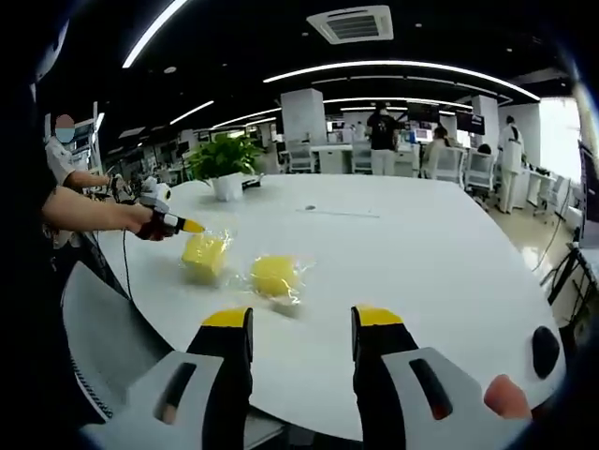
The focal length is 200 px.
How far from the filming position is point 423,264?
0.347 m

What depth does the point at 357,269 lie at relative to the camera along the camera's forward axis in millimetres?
373

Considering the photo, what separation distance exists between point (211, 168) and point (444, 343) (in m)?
0.975

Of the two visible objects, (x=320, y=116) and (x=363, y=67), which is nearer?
(x=363, y=67)

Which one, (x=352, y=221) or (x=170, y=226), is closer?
(x=170, y=226)

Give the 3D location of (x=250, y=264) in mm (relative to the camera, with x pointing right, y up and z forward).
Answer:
(-113, -96, 424)

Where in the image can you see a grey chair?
(108,327)

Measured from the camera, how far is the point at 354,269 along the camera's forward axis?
1.226 feet

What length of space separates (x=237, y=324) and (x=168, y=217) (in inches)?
15.38

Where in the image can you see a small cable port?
(311,208)

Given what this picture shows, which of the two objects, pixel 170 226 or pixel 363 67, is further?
pixel 363 67

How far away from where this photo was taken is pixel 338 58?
291.9 cm

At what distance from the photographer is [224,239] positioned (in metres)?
0.414

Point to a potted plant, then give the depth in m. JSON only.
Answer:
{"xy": [226, 161], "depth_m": 0.806}

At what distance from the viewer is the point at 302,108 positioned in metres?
4.991

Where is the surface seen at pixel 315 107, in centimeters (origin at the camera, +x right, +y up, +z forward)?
(42.4, 326.8, 499.0)

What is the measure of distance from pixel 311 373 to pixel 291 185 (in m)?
0.932

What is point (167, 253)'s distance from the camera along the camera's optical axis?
19.65 inches

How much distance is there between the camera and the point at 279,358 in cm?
21.6

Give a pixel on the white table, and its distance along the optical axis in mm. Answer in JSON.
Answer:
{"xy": [393, 263], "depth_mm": 368}

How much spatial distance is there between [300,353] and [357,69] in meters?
5.449
